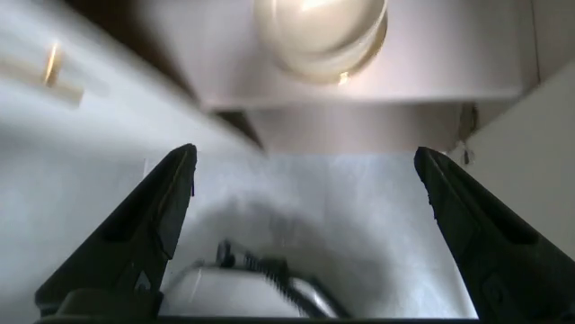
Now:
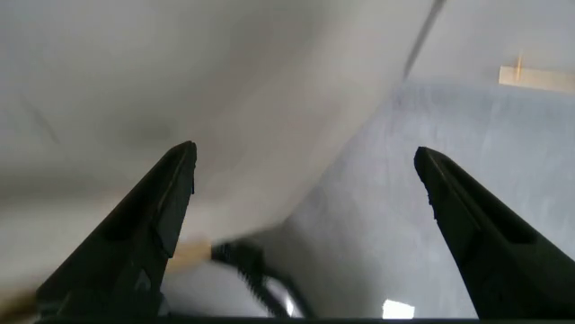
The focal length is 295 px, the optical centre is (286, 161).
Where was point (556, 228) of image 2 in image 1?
out of view
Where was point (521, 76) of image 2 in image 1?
out of view
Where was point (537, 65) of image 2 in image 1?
out of view
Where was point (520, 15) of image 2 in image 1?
out of view
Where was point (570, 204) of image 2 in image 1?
out of view
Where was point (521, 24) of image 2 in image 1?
out of view
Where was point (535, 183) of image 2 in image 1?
out of view
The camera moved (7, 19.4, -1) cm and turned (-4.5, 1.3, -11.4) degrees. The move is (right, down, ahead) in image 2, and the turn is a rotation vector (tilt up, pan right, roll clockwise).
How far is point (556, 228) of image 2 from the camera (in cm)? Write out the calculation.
Match in image 1: out of view, so can't triangulate
Estimated depth ≈ 60.7 cm
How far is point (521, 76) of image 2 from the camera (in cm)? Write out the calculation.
Match in image 1: out of view, so can't triangulate
Estimated depth ≈ 51.1 cm
